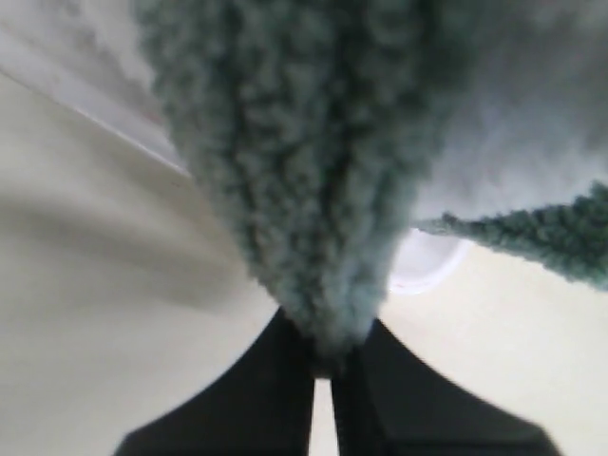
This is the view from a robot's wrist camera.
<question>What distance is the surface at (357, 380) from the camera at (centimetres)?</question>
<answer>7.3 cm</answer>
<question>Which sits further from the lens, the surface at (51, 432) or the surface at (363, 360)?</question>
<answer>The surface at (51, 432)</answer>
<question>Taking depth into account, what's the distance between the surface at (363, 360) and the surface at (357, 380) (centimetres)?</question>
<answer>0.6 cm</answer>
<question>Nearer to camera: the surface at (151, 375), or the surface at (283, 371)?</question>
<answer>The surface at (283, 371)</answer>
<question>how far between the surface at (283, 371) and the surface at (323, 403)
Report lengths in centimetres.</question>
<answer>13.6 cm</answer>
